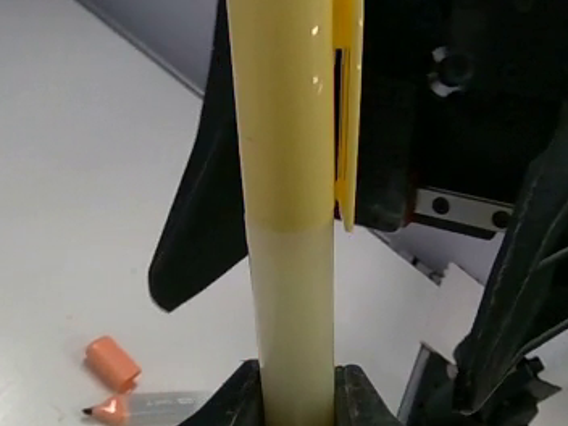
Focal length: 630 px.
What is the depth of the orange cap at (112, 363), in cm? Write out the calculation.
Physical size ≈ 4.5 cm
Endpoints: (91, 342), (134, 386)
Size in the image = √((134 − 91)² + (386 − 342)²) = 62 px
Depth = focal length × physical size / size in the image = 630 × 4.5 / 62 = 45.7 cm
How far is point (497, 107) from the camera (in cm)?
18.4
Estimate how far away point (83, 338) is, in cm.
48.7
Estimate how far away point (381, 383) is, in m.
0.643
